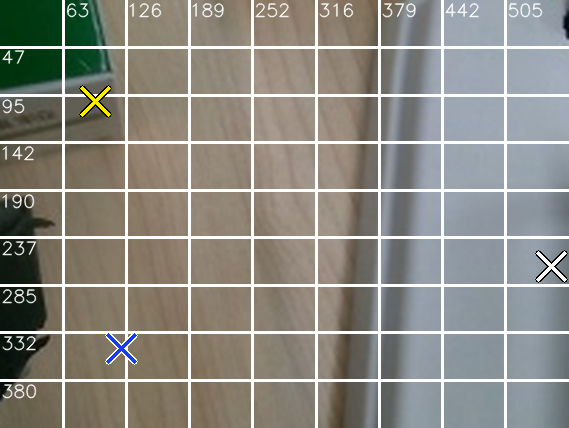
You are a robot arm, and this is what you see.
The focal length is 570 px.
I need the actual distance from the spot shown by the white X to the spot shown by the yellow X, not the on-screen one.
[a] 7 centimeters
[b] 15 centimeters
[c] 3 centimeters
[b] 15 centimeters
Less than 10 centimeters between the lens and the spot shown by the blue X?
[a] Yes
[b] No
[b] No
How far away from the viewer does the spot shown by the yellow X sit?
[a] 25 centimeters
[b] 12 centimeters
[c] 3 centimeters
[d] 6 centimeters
[b] 12 centimeters
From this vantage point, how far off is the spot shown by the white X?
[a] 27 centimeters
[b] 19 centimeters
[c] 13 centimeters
[b] 19 centimeters
